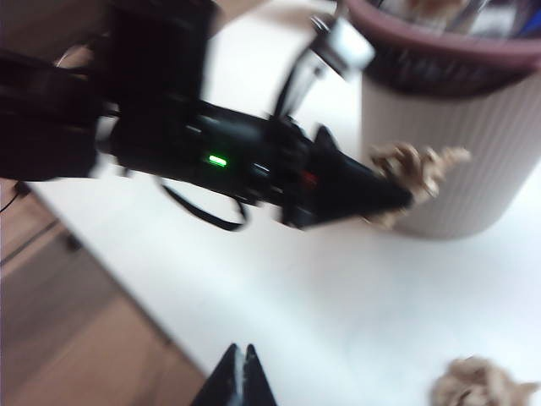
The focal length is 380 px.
[request] the wad @ (482, 386) or the spot at (396, 346) nearer to camera
[reply] The closer one is the wad @ (482, 386).
[request] Which is further off, the spot at (225, 340) or the spot at (177, 210)?
[reply] The spot at (177, 210) sits farther back.
[request] Check if the spot at (155, 22) is closer to camera than the spot at (332, 100).
[reply] Yes
[request] is the spot at (265, 91) behind the spot at (421, 252) depth-wise
[reply] Yes
[request] Between the wad @ (482, 386) and the spot at (155, 22), what's the distance?
[reply] About 15.0in apart.
[request] what's the real distance the spot at (225, 340) to the spot at (421, 252)
[reply] Close to 9.9in.
